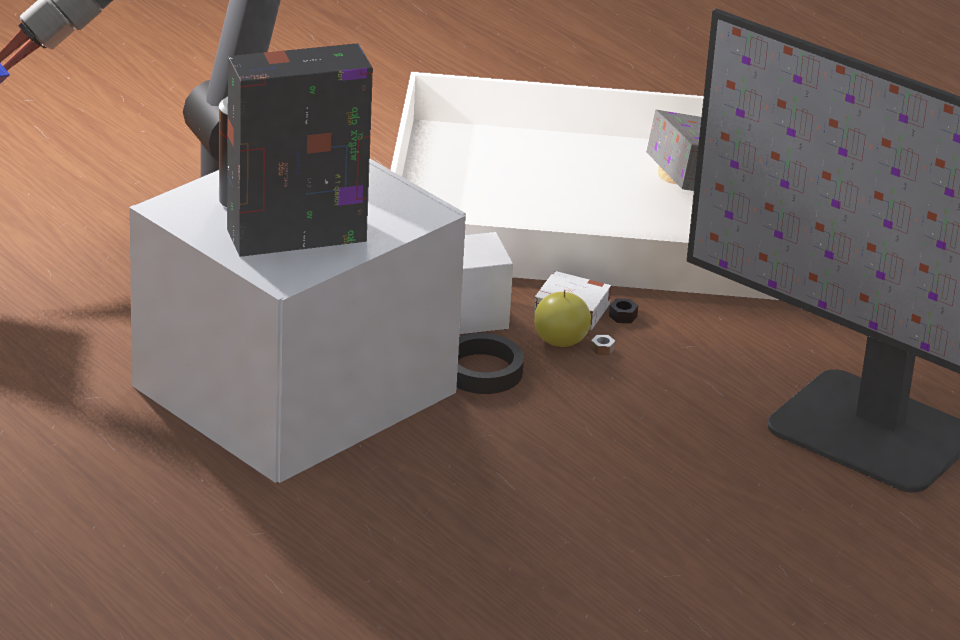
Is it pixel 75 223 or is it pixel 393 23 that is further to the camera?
pixel 393 23

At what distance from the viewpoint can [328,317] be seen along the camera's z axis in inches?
134.21

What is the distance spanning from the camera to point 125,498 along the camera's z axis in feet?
11.27

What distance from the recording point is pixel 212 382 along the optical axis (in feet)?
11.47

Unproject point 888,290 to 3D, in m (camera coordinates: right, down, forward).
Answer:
(0.483, -0.035, 3.511)

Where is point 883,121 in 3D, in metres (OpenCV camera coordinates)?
(0.463, -0.228, 3.412)

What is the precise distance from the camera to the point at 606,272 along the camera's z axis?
3866 mm

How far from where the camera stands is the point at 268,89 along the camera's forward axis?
330.1cm

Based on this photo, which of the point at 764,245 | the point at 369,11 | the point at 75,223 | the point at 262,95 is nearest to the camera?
the point at 262,95

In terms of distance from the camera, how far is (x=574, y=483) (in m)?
3.50

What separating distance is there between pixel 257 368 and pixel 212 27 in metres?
1.13

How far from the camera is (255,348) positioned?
340.5 cm

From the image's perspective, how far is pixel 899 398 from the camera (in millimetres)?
3583

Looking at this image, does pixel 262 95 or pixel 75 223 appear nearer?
pixel 262 95

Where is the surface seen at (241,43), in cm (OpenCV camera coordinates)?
(-30.6, -35.5, 381.6)

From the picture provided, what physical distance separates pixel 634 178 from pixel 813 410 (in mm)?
593

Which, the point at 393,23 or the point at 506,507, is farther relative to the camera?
the point at 393,23

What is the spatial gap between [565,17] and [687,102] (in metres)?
0.41

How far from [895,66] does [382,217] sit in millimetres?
1216

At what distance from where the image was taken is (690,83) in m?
4.36

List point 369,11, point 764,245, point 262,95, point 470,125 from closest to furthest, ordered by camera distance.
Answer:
point 262,95, point 764,245, point 470,125, point 369,11

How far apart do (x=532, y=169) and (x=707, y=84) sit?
609 mm

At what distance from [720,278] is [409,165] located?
505 millimetres
